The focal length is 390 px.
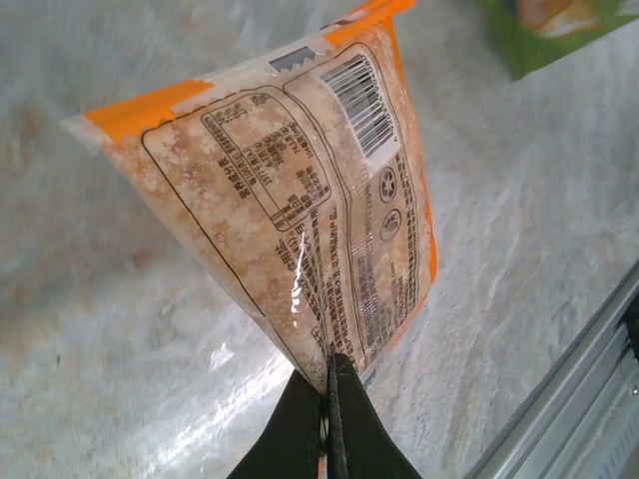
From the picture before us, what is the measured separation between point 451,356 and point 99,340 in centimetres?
20.1

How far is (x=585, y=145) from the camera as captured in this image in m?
0.34

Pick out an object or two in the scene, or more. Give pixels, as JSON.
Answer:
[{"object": "orange-edged snack packet", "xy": [300, 210]}]

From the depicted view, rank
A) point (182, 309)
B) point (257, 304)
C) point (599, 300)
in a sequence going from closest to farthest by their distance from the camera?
point (257, 304), point (182, 309), point (599, 300)

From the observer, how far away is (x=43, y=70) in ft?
0.47

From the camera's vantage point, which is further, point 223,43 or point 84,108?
point 223,43

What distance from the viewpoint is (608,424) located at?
13.79 inches

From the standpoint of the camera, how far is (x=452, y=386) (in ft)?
0.82

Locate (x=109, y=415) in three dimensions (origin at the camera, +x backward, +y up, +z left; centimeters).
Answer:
(-15.2, -6.8, 8.2)

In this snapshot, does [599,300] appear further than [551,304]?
Yes

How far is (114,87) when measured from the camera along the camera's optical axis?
156mm

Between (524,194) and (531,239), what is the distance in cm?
3.6

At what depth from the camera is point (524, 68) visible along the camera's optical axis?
0.911 feet

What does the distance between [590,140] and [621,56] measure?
0.11 metres

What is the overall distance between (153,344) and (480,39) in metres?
0.28

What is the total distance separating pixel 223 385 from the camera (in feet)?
0.58

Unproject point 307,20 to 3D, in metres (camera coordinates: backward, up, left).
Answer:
(-0.202, 0.115, 0.006)

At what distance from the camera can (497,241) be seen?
10.88 inches
